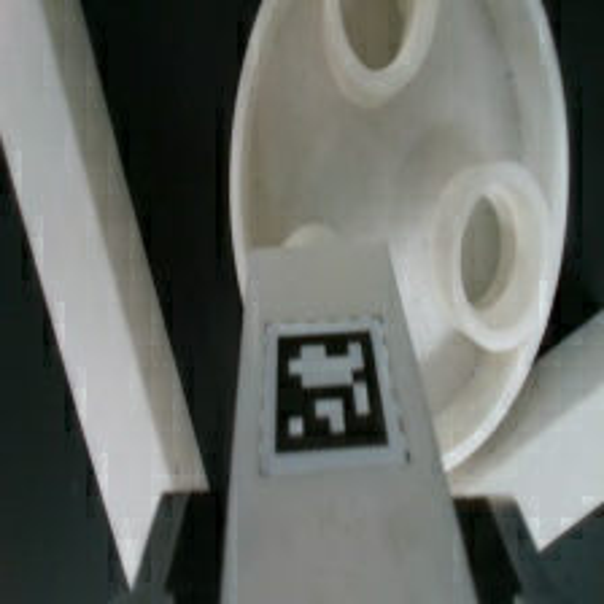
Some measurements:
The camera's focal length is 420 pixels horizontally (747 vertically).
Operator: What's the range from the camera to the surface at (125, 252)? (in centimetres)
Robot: Maybe 13.7 cm.
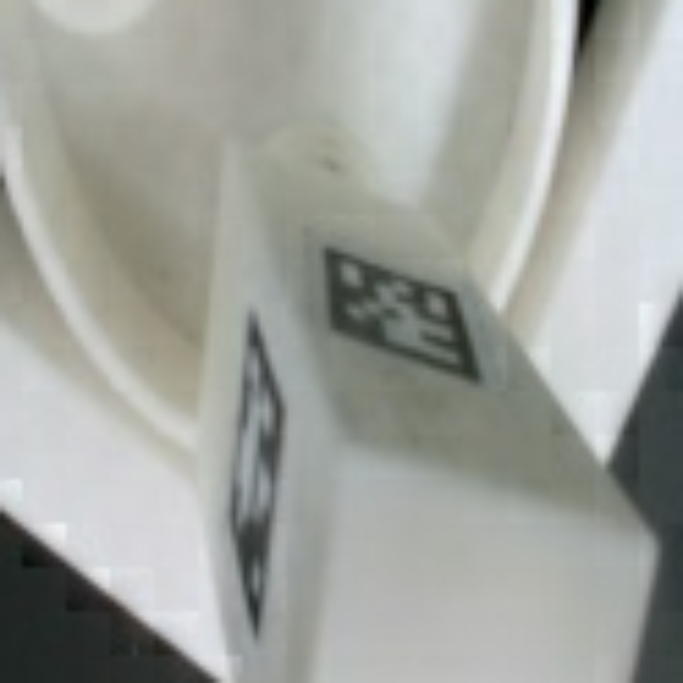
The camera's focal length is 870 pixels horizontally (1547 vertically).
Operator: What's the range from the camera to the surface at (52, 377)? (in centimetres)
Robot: Maybe 16.2 cm.
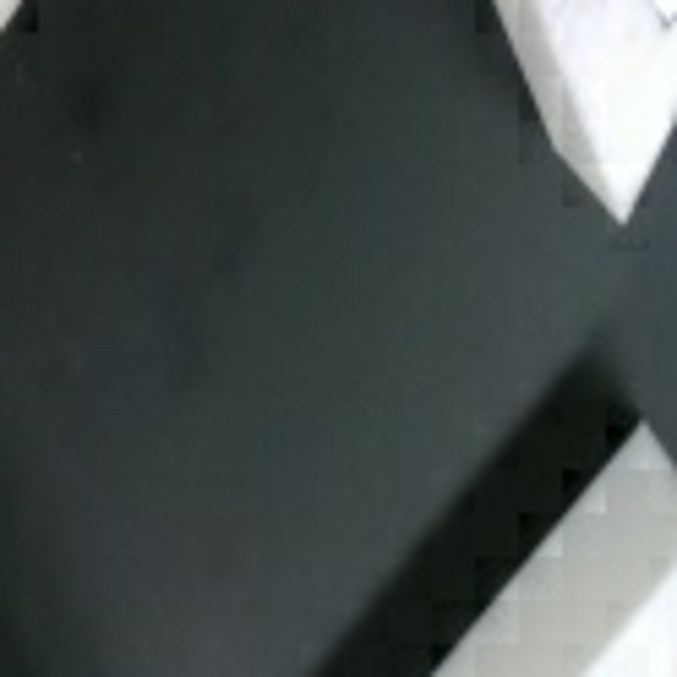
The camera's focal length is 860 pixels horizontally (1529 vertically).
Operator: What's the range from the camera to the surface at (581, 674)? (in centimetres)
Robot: Maybe 19.1 cm.
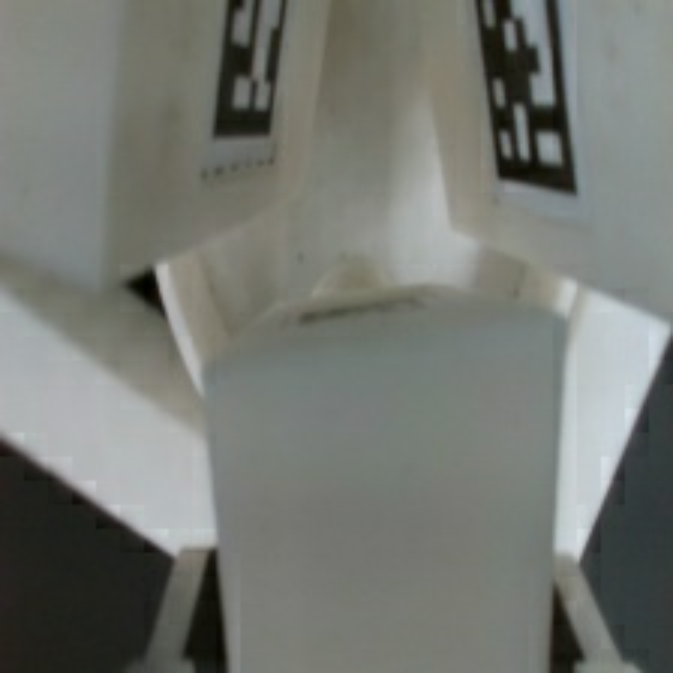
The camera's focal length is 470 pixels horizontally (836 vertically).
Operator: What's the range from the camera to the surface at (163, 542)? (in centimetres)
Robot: Maybe 12.2 cm.
